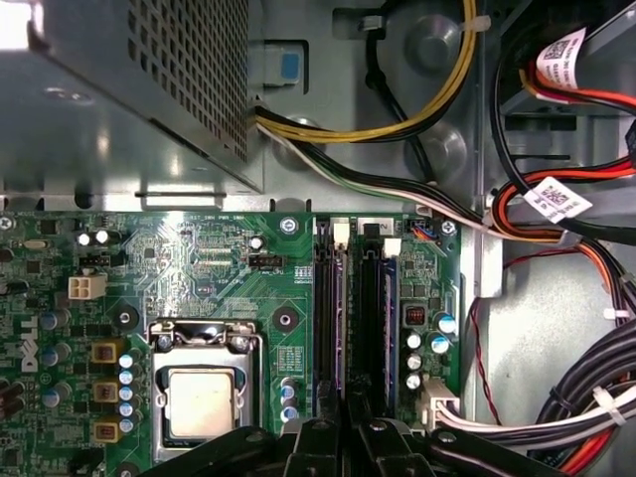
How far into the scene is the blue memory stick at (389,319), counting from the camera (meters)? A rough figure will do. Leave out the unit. 0.16
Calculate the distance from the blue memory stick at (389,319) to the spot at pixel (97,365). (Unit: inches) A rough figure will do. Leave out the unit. 5
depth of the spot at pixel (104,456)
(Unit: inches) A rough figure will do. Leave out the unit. 7
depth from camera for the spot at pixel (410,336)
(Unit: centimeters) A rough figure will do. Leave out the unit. 17
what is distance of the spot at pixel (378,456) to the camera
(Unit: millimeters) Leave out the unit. 82
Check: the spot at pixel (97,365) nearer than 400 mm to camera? yes
